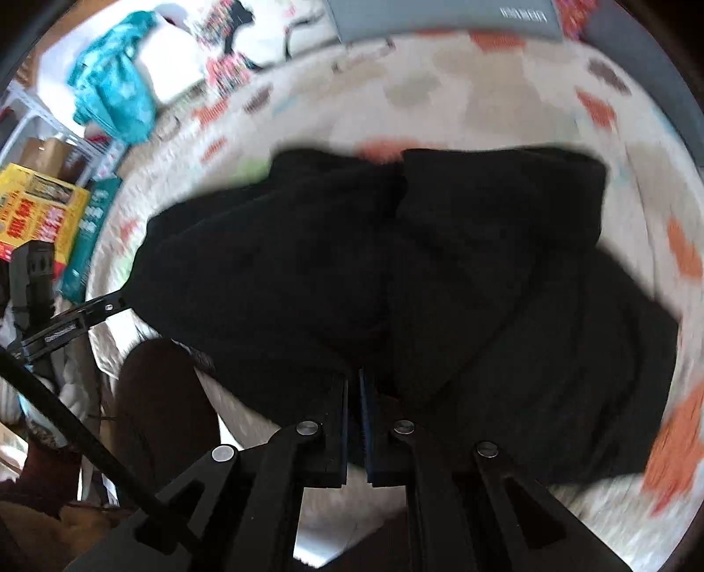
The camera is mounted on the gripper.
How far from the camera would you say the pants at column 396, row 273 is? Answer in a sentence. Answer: I'd say 0.151 metres.
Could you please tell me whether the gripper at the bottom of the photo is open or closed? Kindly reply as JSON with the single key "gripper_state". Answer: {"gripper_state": "closed"}
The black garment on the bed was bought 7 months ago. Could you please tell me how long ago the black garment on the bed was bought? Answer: 7 months ago
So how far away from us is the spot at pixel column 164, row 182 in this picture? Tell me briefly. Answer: 0.415 metres.
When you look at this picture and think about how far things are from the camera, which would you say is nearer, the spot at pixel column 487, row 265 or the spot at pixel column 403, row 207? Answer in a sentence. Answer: It looks like the spot at pixel column 487, row 265 is nearer.
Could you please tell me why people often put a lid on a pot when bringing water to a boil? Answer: A lid traps heat and steam, so the water boils sooner and less energy is used.
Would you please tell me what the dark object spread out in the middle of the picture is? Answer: It is a black piece of clothing or fabric.
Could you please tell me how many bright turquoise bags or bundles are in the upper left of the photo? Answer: Just one
